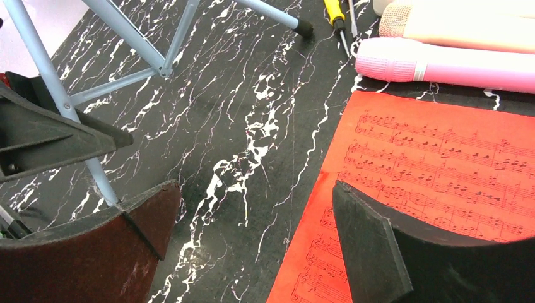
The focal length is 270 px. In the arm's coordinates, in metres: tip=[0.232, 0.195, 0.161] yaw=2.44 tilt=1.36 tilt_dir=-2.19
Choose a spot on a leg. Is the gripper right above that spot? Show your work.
Leg: pixel (24, 22)
Where the gripper would land: (312, 233)
Offset right in the image ≈ -0.197 m
Offset up in the image ≈ 0.162 m
Image right, in the arm's axes = (cos(yaw), sin(yaw)) = (cos(2.44), sin(2.44)) = (-0.764, 0.645)
Image up, in the arm's axes = (-sin(yaw), cos(yaw)) = (-0.645, -0.764)
Move = offset right × image right + offset up × image up = -0.197 × (-0.764, 0.645) + 0.162 × (-0.645, -0.764) = (0.046, -0.251) m
New position = tip + move = (0.232, 0.195) + (0.046, -0.251) = (0.278, -0.056) m
Length of the move = √(0.046² + (-0.251)²) = 0.255 m
Lined up (within 0.02 m)? 0.255 ≥ 0.02, so no
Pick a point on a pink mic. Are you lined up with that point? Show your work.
Pink mic: pixel (394, 59)
Where the gripper would land: (312, 233)
Offset right in the image ≈ 0.108 m
Offset up in the image ≈ 0.156 m
Image right, in the arm's axes = (cos(yaw), sin(yaw)) = (cos(2.44), sin(2.44)) = (-0.764, 0.645)
Image up, in the arm's axes = (-sin(yaw), cos(yaw)) = (-0.645, -0.764)
Move = offset right × image right + offset up × image up = 0.108 × (-0.764, 0.645) + 0.156 × (-0.645, -0.764) = (-0.183, -0.050) m
New position = tip + move = (0.232, 0.195) + (-0.183, -0.050) = (0.049, 0.145) m
Length of the move = √((-0.183)² + (-0.050)²) = 0.190 m
Lined up (within 0.02 m)? 0.190 ≥ 0.02, so no
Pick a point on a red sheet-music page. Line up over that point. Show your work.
Red sheet-music page: pixel (437, 158)
Where the gripper would land: (312, 233)
Offset right in the image ≈ 0.127 m
Offset up in the image ≈ 0.060 m
Image right, in the arm's axes = (cos(yaw), sin(yaw)) = (cos(2.44), sin(2.44)) = (-0.764, 0.645)
Image up, in the arm's axes = (-sin(yaw), cos(yaw)) = (-0.645, -0.764)
Move = offset right × image right + offset up × image up = 0.127 × (-0.764, 0.645) + 0.060 × (-0.645, -0.764) = (-0.136, 0.036) m
New position = tip + move = (0.232, 0.195) + (-0.136, 0.036) = (0.096, 0.231) m
Length of the move = √((-0.136)² + 0.036²) = 0.141 m
Lined up already (within 0.02 m)? 0.141 ≥ 0.02, so no
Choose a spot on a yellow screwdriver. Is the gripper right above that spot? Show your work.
Yellow screwdriver: pixel (337, 18)
Where the gripper would land: (312, 233)
Offset right in the image ≈ 0.062 m
Offset up in the image ≈ 0.263 m
Image right, in the arm's axes = (cos(yaw), sin(yaw)) = (cos(2.44), sin(2.44)) = (-0.764, 0.645)
Image up, in the arm's axes = (-sin(yaw), cos(yaw)) = (-0.645, -0.764)
Move = offset right × image right + offset up × image up = 0.062 × (-0.764, 0.645) + 0.263 × (-0.645, -0.764) = (-0.217, -0.161) m
New position = tip + move = (0.232, 0.195) + (-0.217, -0.161) = (0.015, 0.034) m
Length of the move = √((-0.217)² + (-0.161)²) = 0.270 m
Lined up (within 0.02 m)? 0.270 ≥ 0.02, so no
